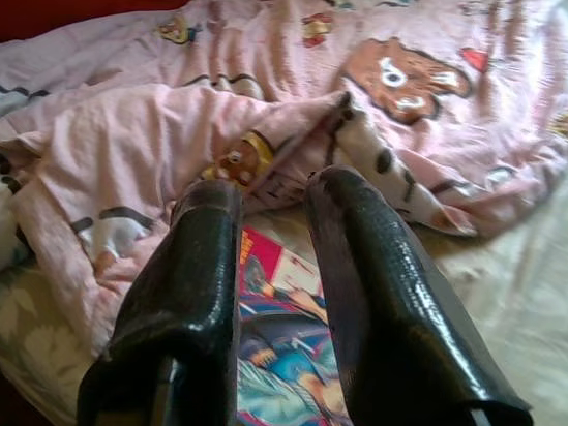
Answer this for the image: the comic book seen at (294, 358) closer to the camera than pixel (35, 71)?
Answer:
yep
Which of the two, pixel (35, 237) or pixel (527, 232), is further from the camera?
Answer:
pixel (527, 232)
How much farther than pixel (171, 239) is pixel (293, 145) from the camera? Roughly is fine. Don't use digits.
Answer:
three hundred forty-two millimetres
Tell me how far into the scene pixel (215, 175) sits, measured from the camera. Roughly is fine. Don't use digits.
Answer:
four hundred thirteen millimetres
